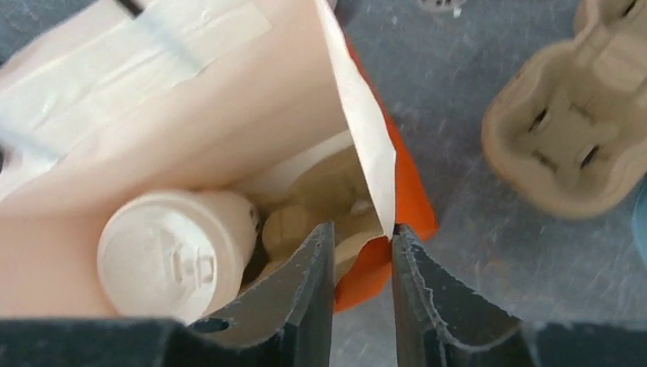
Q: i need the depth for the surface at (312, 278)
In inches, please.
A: roughly 3.9 inches
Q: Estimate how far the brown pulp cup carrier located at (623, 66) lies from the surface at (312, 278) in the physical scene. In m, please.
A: roughly 0.296 metres
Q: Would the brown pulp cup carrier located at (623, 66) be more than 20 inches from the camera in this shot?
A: no
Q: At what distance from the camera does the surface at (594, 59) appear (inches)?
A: roughly 12.1 inches
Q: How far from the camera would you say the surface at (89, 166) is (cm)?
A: roughly 23.9 centimetres
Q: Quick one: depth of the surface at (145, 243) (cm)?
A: roughly 29.3 centimetres
